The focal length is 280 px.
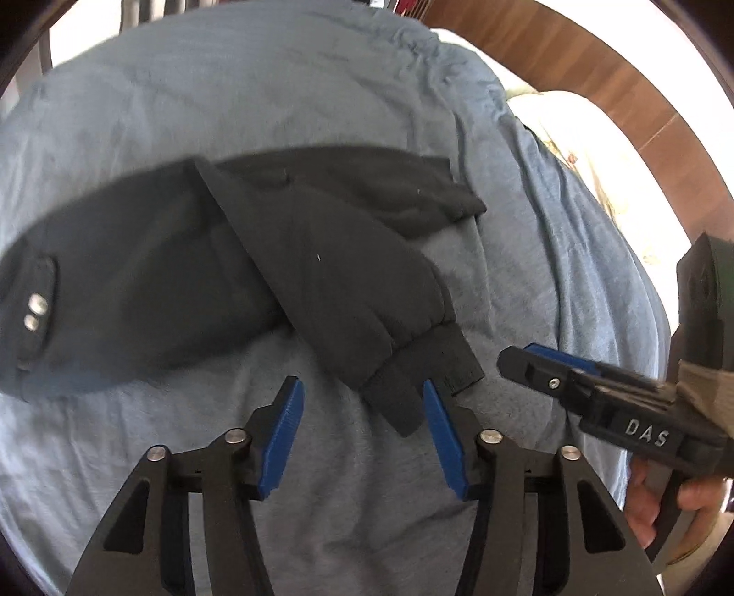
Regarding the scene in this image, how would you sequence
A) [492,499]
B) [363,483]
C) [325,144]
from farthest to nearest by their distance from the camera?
[325,144] > [363,483] > [492,499]

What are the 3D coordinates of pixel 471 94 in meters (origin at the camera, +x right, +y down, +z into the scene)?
(0.222, -0.446, 0.423)

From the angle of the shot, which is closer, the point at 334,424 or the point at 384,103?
the point at 334,424

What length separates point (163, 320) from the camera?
0.497 ft

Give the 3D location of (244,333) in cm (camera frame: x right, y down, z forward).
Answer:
(-7.8, 1.4, 17.3)

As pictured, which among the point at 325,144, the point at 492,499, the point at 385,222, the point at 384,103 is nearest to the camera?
the point at 492,499

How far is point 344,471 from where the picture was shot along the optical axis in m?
0.155

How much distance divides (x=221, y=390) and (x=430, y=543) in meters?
0.187

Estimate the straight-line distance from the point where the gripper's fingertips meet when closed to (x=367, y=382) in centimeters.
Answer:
3.6

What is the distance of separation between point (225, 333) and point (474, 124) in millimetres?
485

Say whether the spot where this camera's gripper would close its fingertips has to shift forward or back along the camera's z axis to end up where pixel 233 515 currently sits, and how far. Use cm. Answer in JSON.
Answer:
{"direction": "back", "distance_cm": 8.5}

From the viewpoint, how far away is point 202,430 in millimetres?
144

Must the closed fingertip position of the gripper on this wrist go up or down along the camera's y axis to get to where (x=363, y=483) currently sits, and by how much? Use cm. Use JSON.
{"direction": "down", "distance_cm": 7.4}

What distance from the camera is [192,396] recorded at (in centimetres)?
15.2

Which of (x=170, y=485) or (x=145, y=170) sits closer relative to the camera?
(x=170, y=485)

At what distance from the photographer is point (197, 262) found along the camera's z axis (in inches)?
7.08

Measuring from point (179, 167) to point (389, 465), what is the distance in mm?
306

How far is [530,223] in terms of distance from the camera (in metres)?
0.321

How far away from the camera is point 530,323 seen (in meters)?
0.254

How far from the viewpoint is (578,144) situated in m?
0.391

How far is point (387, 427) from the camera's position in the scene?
0.172 m

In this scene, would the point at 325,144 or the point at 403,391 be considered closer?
the point at 403,391

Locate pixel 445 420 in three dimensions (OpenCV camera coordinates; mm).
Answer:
(27, 36, 85)

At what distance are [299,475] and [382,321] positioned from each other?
0.362 ft

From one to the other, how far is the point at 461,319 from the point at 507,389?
0.074 meters

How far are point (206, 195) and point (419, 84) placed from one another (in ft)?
1.461

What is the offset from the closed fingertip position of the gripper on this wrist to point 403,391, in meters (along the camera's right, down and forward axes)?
(0.024, 0.014, 0.033)
